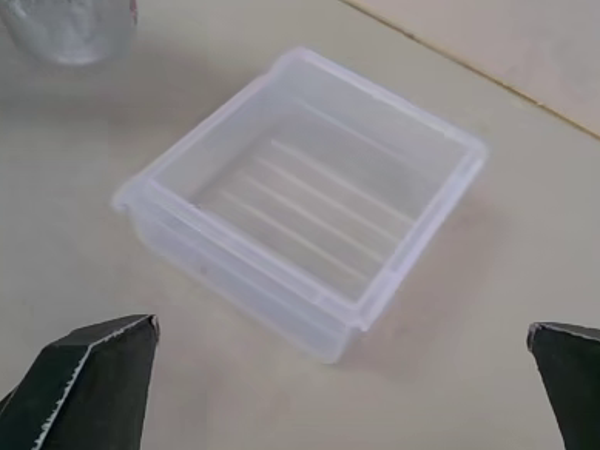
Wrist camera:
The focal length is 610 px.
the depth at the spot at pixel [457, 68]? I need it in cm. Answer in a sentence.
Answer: The camera is separated from the spot at pixel [457, 68] by 34.7cm.
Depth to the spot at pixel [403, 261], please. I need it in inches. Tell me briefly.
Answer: The depth of the spot at pixel [403, 261] is 7.8in.
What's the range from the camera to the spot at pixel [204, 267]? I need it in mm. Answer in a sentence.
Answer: Looking through the camera, the spot at pixel [204, 267] is about 224mm away.
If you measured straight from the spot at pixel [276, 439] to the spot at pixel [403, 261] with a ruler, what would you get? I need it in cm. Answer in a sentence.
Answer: The vector from the spot at pixel [276, 439] to the spot at pixel [403, 261] has a length of 7.3cm.
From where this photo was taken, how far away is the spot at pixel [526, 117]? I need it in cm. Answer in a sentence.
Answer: The spot at pixel [526, 117] appears at a camera distance of 33.0cm.
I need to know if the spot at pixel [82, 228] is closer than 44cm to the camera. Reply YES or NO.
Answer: YES
